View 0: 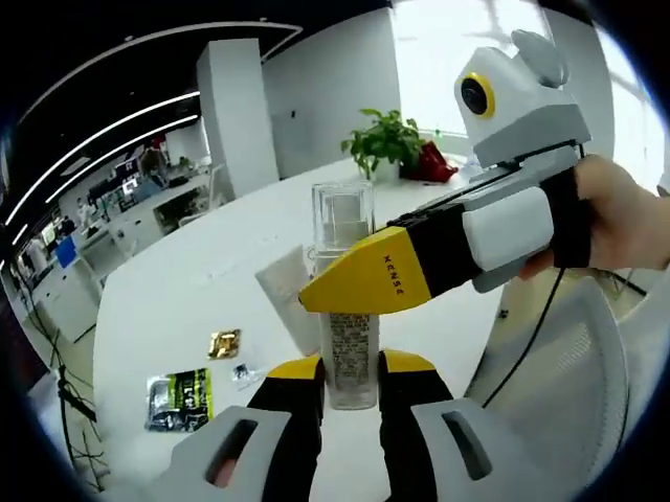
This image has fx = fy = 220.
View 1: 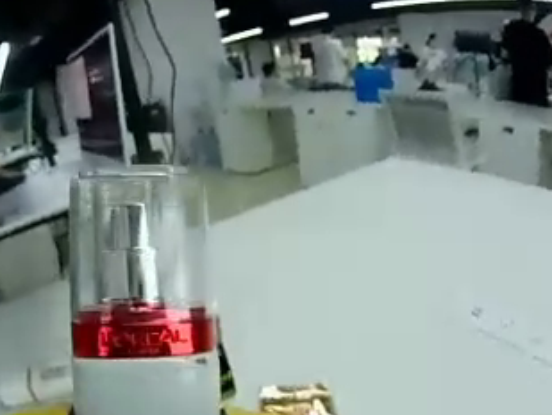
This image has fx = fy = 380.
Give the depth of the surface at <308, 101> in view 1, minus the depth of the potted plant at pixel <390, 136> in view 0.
93.1 in.
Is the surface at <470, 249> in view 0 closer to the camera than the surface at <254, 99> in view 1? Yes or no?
Yes.
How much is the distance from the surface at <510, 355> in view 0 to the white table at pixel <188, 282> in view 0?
About 28.4 in.
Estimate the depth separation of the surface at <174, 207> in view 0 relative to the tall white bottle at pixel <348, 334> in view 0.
About 79.6 in.
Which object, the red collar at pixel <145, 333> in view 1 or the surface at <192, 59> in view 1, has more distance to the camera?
The surface at <192, 59> in view 1.
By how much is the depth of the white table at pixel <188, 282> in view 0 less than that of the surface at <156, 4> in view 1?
134.2 in.
